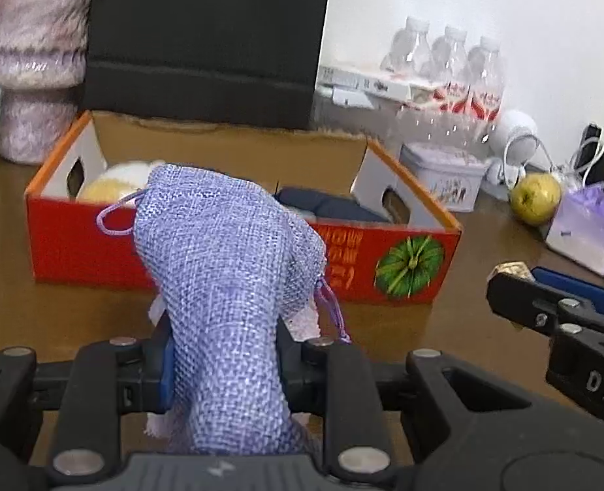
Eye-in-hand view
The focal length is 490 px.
(1) Judging from the image, how far is pixel <251, 395> from pixel <499, 82>, in cm?
Solution: 68.8 cm.
(2) Judging from the image, how far is pixel <219, 386> from pixel <555, 221>, in cm?
Solution: 56.8 cm.
(3) Judging from the image, how far is pixel <5, 327> from pixel <559, 441>, in cm?
Solution: 31.5 cm.
(4) the depth at pixel <5, 327>, in cm?
Solution: 27.5 cm.
(5) How far away from the viewer does pixel <555, 221> sit, in cm?
Solution: 55.6 cm.
(6) Can you tell if pixel <251, 395> is more than 4.4 cm away from the camera? (Y/N)
Solution: Y.
(7) Estimate depth: pixel <219, 386>. Answer in cm.
Solution: 10.3 cm.
(8) Estimate the distance between the camera and pixel <559, 441>. Answer in cm.
Solution: 6.5 cm.
